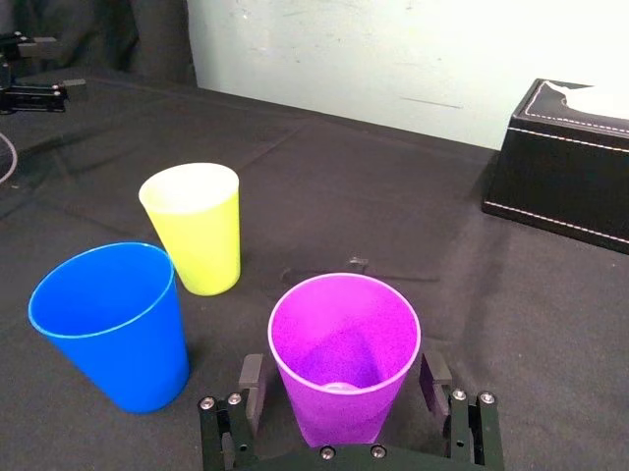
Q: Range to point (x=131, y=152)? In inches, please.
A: 18.8
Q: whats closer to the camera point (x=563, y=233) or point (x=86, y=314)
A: point (x=86, y=314)
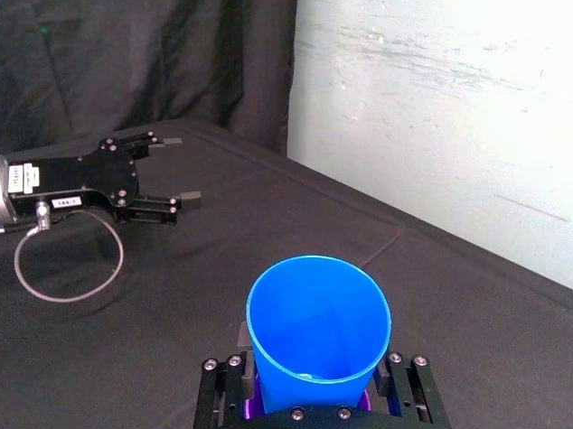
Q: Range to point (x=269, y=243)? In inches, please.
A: 17.4
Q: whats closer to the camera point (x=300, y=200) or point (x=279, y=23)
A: point (x=300, y=200)
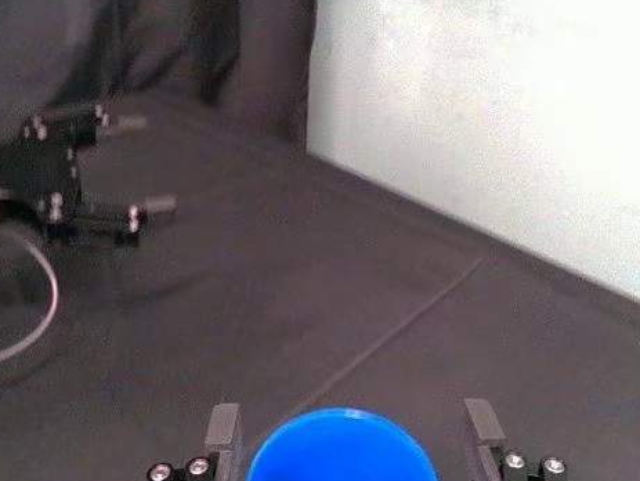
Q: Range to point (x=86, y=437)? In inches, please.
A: 12.2
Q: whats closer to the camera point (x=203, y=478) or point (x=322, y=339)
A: point (x=203, y=478)
